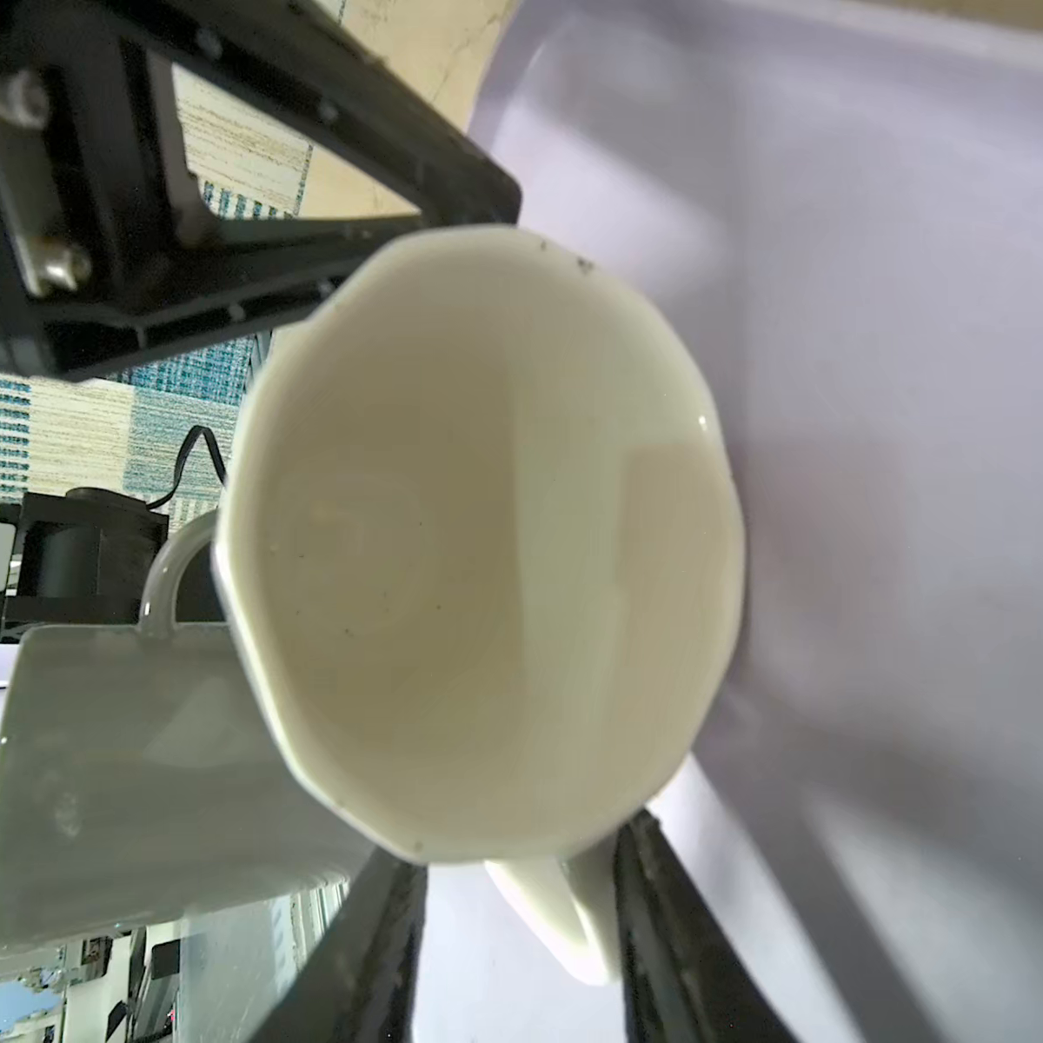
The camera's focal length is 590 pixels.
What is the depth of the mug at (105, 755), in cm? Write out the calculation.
Real size ~ 7.1 cm
Edge pixels: (44, 627), (182, 915)
Size in the image = sqrt((182 - 44)**2 + (915 - 627)**2) = 319 px
Distance from the camera = focal length * real size / size in the image = 590 * 7.1 / 319 = 13.1 cm
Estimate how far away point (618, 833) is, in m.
0.087
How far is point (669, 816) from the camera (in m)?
0.116
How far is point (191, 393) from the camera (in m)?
0.649
